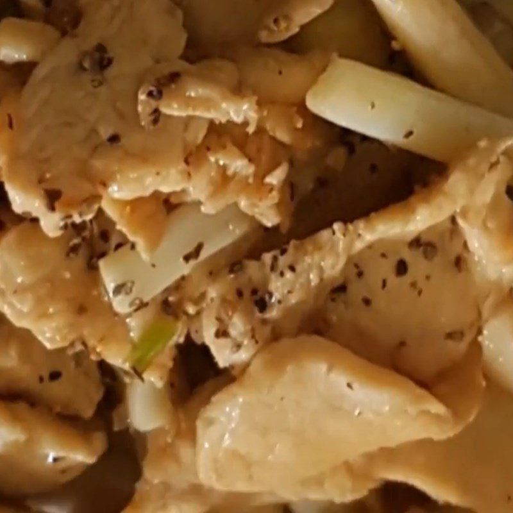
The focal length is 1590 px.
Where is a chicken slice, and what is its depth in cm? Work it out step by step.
Position in the image: (323, 269)
Edges: (202, 336), (500, 182)
Apparent span = √((500 − 202)² + (336 − 182)²) = 335 px
Actual span ≈ 5.0 cm
Distance from the camera = focal length × actual span ÷ apparent span = 1590 × 5.0 ÷ 335 = 23.7 cm
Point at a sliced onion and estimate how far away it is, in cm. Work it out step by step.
Position in the image: (171, 254)
Edges: (108, 292), (240, 211)
Apparent span = √((240 − 108)² + (292 − 211)²) = 155 px
Actual span ≈ 2.3 cm
Distance from the camera = focal length × actual span ÷ apparent span = 1590 × 2.3 ÷ 155 = 23.6 cm
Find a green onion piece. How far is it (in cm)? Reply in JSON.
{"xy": [152, 343], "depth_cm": 24.1}
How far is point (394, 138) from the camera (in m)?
0.23
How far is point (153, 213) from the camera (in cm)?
22.6
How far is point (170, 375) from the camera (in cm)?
25.3
